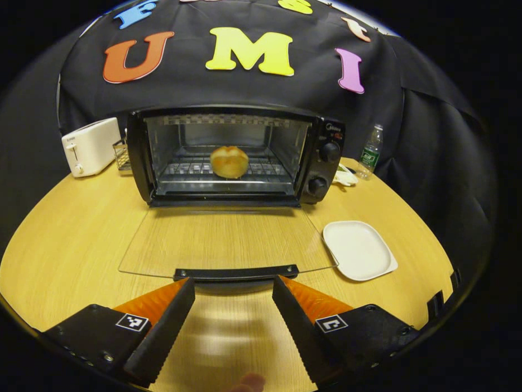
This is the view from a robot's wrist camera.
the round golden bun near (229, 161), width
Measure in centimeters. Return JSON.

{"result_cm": 6.4}

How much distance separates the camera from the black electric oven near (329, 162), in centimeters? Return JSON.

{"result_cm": 25.1}

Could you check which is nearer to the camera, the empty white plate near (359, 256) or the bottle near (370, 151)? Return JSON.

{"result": "empty white plate"}

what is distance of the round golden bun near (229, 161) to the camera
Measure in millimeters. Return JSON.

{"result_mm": 284}

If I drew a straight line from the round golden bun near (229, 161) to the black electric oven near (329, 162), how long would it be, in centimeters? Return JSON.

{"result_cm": 16.4}

